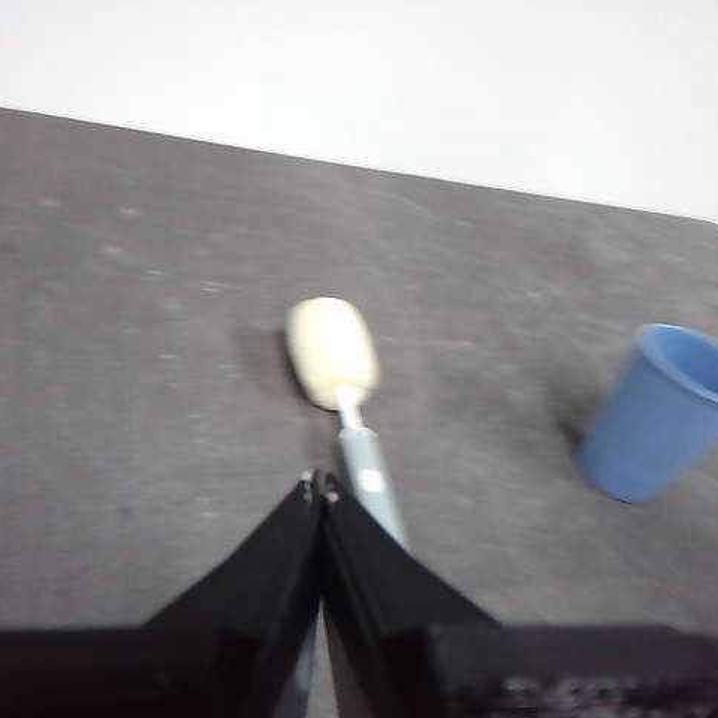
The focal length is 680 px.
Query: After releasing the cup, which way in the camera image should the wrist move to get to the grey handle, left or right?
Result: Left.
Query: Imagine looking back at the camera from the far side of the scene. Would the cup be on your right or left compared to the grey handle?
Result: Left.
